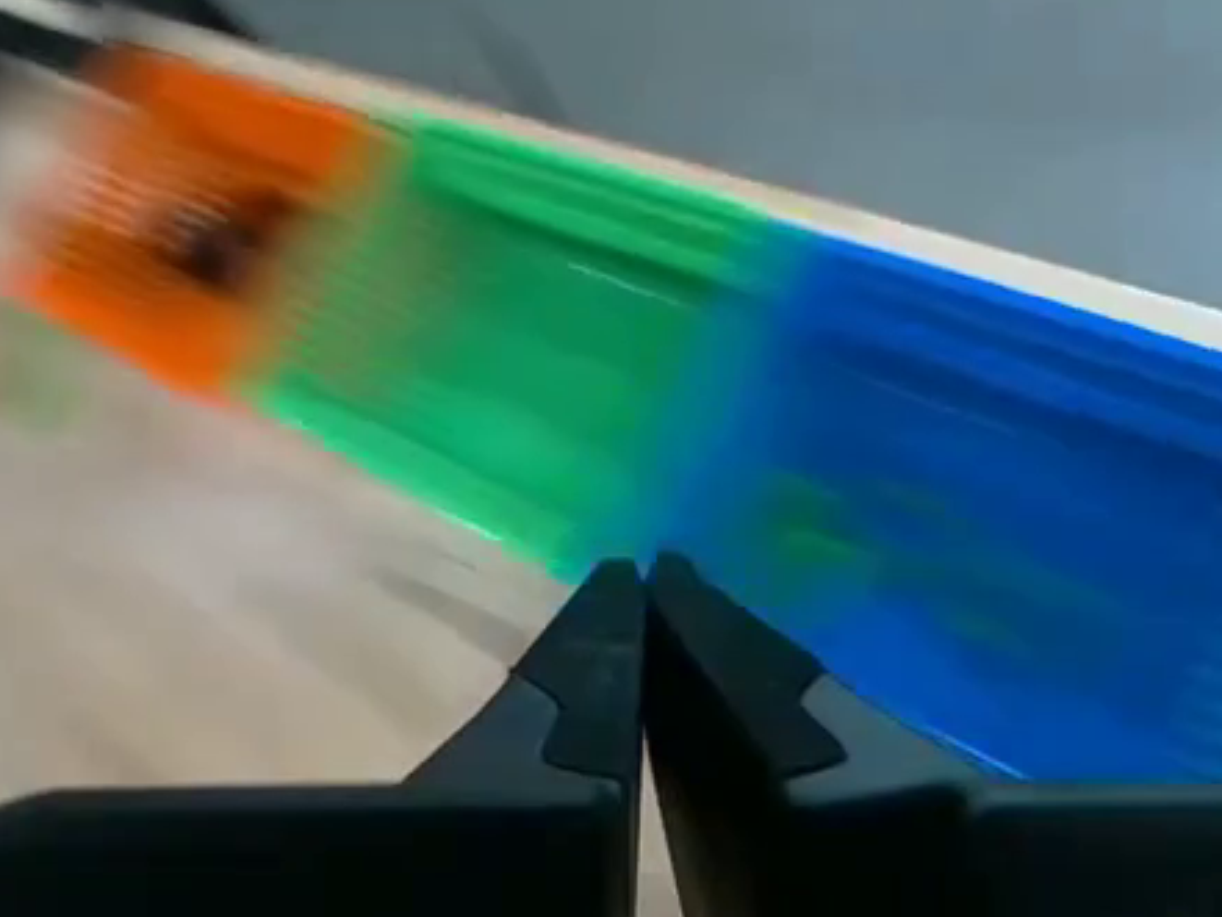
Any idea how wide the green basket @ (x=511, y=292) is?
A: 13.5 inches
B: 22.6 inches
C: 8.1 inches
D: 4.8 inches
D
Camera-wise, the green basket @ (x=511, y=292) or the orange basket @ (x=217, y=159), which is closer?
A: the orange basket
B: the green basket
B
